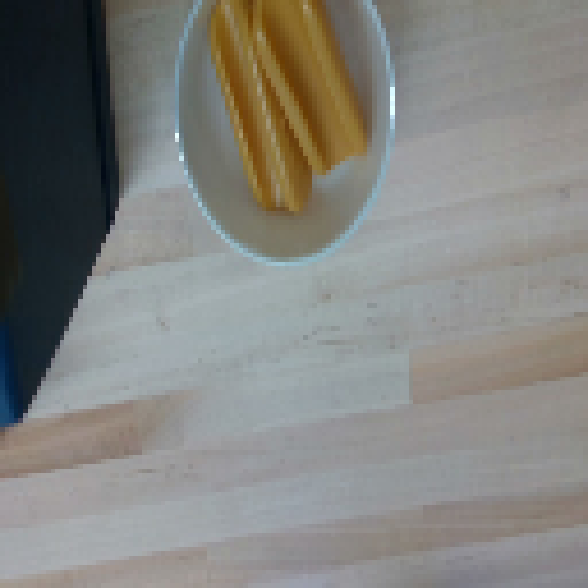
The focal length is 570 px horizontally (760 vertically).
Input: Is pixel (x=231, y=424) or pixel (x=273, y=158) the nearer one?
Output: pixel (x=273, y=158)
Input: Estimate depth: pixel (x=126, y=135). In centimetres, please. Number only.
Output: 35.2
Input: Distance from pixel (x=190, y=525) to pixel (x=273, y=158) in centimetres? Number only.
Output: 22.8
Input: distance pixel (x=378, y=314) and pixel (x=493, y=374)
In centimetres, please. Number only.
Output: 8.7
